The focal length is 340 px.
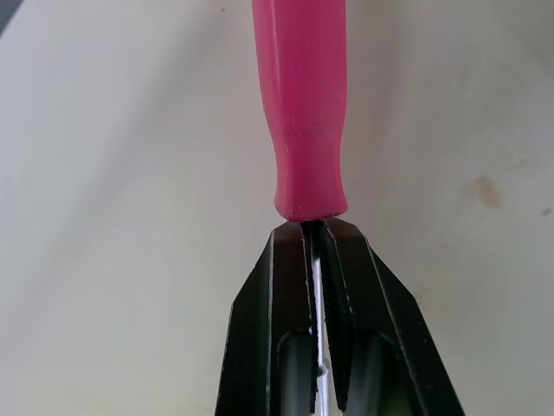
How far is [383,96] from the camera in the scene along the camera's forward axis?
9.6 centimetres

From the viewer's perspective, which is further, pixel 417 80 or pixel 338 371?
pixel 417 80

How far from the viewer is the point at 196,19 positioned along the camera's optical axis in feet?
0.309

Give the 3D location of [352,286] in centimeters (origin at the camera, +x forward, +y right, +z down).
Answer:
(6.5, 1.4, 1.5)

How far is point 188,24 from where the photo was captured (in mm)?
94

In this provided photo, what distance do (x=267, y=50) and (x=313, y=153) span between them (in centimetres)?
2.7

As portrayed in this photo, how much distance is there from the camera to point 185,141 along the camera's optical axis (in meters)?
0.100

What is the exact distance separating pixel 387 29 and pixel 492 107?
0.134 ft

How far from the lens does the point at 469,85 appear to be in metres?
0.099

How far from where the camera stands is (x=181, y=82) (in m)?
0.097

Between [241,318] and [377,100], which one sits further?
[377,100]

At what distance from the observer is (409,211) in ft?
0.343

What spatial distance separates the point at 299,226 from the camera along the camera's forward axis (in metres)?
0.087

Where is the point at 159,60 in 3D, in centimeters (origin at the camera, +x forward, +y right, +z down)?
(9.6, -3.5, -4.3)

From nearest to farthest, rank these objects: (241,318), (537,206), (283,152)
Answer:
(241,318), (283,152), (537,206)

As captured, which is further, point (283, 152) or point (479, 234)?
point (479, 234)

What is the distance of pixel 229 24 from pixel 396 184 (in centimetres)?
6.7

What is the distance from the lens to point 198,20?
0.094 metres

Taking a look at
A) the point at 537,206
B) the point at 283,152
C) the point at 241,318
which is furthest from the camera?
the point at 537,206

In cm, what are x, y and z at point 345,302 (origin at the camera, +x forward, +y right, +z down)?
(6.4, 1.3, 1.8)

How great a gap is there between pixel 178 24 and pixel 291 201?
6.0 cm
